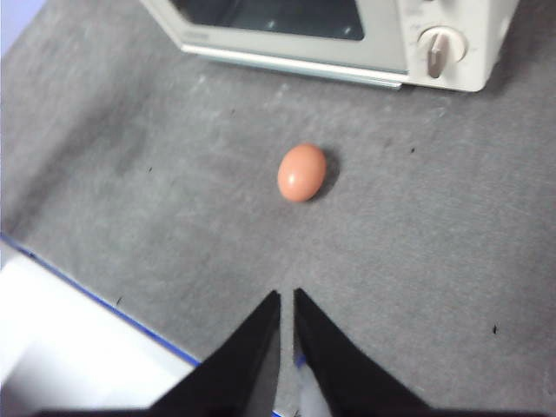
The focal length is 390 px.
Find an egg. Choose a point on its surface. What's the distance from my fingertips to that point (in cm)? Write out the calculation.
Where the fingertips would meet: at (288, 301), depth ≈ 12.3 cm
Egg: at (301, 169), depth ≈ 35.5 cm
Ahead = object depth − fingertip depth = 35.5 − 12.3 = 23.2 cm
Right of the fingertips ≈ 1.4 cm
Down from the fingertips ≈ -6.4 cm
Total distance = √(ahead² + right² + down²) = √(23.2² + 1.4² + (-6.4)²) = 24.1 cm
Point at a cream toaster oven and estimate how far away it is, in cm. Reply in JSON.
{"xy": [440, 43], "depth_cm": 29.0}
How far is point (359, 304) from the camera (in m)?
0.32
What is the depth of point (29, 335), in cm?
43.4
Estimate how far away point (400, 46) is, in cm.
32.9
